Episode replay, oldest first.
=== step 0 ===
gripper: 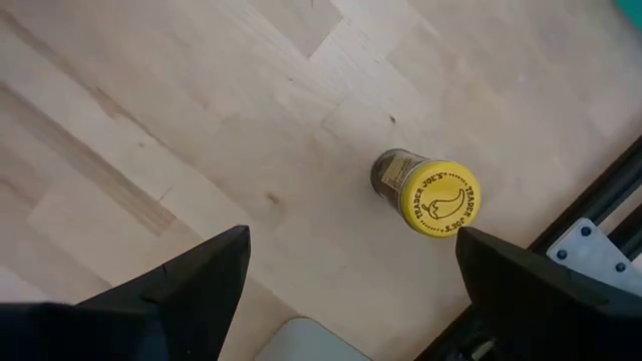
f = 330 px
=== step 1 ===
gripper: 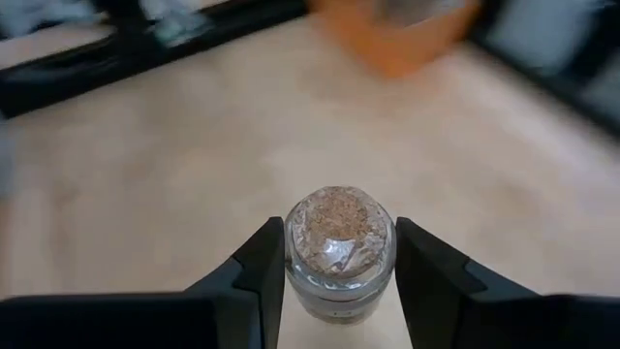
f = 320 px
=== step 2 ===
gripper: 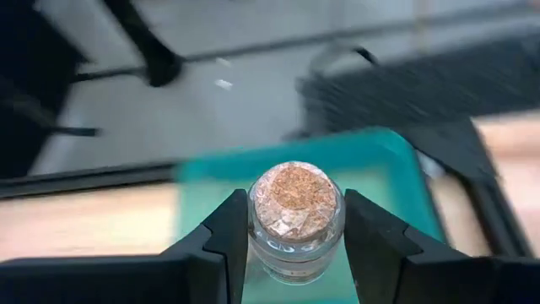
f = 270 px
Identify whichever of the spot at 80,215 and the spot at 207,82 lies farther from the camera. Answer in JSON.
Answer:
{"estimate": "spot at 207,82"}
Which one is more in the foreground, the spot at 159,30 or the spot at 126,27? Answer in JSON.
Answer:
{"estimate": "spot at 126,27"}
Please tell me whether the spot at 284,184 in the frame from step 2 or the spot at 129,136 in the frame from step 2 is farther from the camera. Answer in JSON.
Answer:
{"estimate": "spot at 129,136 in the frame from step 2"}
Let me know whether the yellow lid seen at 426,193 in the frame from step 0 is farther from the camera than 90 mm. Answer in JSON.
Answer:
{"estimate": true}
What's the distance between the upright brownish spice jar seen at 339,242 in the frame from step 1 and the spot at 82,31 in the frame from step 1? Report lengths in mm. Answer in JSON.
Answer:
{"estimate_mm": 541}
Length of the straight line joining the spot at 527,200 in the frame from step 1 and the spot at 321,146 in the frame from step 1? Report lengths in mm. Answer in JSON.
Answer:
{"estimate_mm": 194}
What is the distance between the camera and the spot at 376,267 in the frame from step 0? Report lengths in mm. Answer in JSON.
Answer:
{"estimate_mm": 318}
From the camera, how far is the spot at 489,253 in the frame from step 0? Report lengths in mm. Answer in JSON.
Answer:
{"estimate_mm": 87}
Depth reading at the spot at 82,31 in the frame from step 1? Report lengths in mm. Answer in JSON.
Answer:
{"estimate_mm": 449}
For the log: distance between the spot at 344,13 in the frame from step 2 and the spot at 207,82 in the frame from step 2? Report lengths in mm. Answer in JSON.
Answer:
{"estimate_mm": 907}
